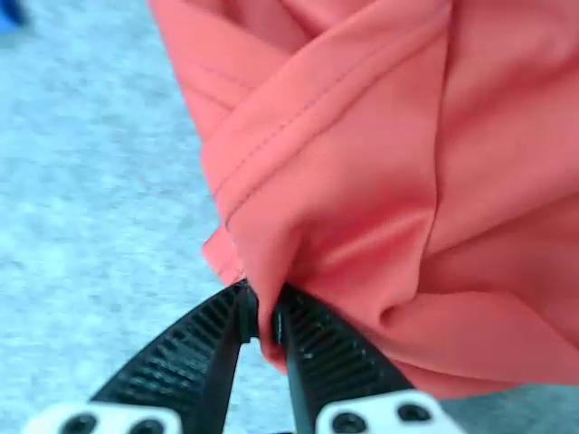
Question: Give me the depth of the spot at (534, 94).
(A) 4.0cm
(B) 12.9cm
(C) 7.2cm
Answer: B

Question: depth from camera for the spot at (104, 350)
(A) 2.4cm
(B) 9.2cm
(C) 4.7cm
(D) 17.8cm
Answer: D

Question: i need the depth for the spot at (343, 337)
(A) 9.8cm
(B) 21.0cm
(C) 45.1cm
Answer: A

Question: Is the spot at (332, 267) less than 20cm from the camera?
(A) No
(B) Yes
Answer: B

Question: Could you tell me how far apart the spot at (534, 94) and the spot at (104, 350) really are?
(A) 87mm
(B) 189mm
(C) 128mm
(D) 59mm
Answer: B

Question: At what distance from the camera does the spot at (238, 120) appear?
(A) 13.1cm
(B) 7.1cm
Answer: A

